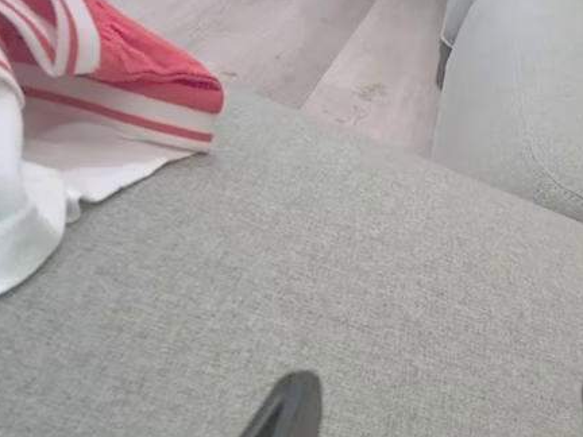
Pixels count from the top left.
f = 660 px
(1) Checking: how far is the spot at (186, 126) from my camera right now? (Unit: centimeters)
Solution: 30.2
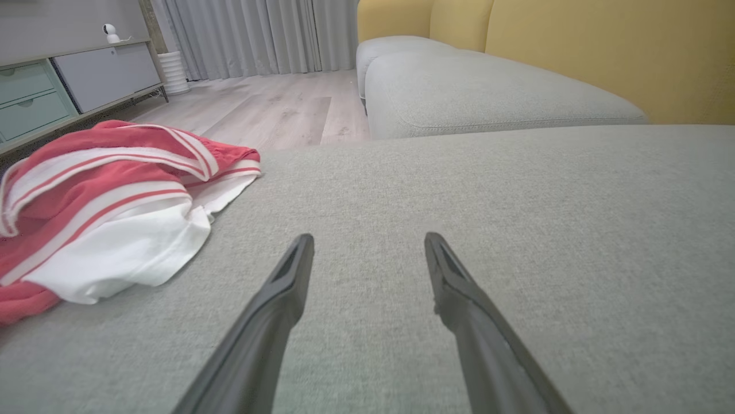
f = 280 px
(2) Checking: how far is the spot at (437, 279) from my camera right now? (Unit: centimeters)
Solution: 8.8
